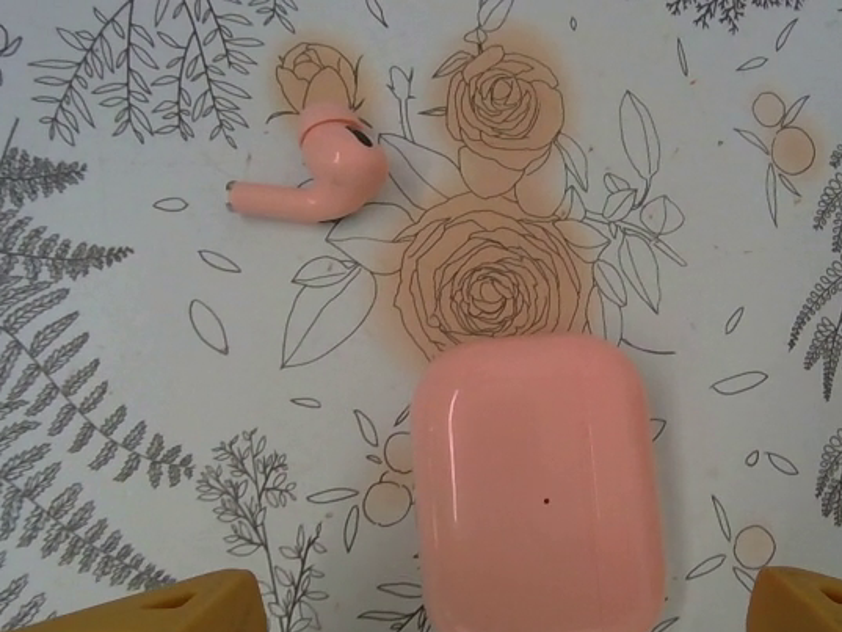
To reach the salmon-pink charging case located at 541,557, does the salmon-pink earbud need to go left or right, judging by the image? right
Would the fingertips end up short of the salmon-pink earbud if the gripper moved forward exactly 3 centimeters? (yes/no) yes
On the screen, to get to the salmon-pink earbud, which vertical direction does the salmon-pink charging case located at 541,557 need to take? up
